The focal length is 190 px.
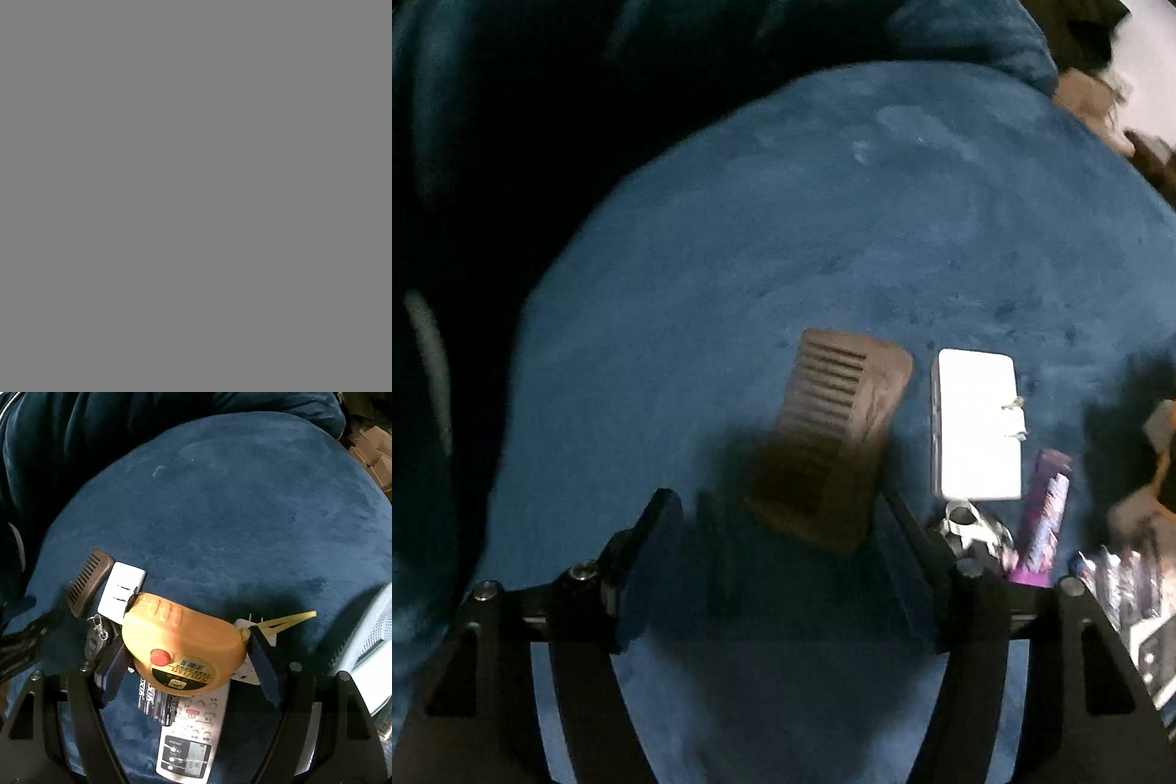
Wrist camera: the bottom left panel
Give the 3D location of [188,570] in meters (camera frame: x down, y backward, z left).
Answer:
(-0.019, -0.195, 0.008)

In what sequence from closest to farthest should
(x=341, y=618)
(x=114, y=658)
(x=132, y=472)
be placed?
(x=114, y=658) < (x=341, y=618) < (x=132, y=472)

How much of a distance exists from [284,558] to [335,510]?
11.2cm

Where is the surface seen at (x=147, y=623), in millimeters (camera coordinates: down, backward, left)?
(18, -88, 23)

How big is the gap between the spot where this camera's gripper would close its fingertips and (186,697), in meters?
0.067

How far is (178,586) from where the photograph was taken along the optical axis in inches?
7.59

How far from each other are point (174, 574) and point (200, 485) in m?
0.132

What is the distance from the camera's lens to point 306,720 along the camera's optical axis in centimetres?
4.2

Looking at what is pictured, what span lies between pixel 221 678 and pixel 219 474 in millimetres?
250

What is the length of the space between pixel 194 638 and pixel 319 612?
0.138 m

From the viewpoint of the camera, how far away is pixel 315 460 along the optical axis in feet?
0.655

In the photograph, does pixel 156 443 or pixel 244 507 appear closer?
pixel 244 507

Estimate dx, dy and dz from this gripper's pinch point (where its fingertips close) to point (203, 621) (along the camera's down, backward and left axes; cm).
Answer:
(-1.7, 3.4, -0.9)

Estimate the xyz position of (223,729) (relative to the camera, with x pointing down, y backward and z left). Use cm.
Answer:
(13.5, -13.8, -2.8)

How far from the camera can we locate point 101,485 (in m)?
0.278

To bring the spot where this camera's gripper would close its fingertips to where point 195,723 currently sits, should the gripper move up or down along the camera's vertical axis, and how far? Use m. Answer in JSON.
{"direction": "down", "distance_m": 0.089}

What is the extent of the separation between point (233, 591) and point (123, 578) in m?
0.120

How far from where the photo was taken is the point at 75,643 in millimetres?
199

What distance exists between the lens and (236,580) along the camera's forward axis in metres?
0.181

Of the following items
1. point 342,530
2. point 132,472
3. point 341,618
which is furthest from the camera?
point 132,472

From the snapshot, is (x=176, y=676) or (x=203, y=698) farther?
(x=203, y=698)

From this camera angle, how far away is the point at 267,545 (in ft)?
0.602

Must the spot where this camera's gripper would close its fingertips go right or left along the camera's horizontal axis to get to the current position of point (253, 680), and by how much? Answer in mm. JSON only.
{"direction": "right", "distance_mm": 53}

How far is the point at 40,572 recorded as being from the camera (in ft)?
0.838

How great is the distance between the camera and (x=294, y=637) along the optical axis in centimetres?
15.3

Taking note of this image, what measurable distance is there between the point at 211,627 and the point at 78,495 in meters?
0.380

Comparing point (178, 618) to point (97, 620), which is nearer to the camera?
point (178, 618)
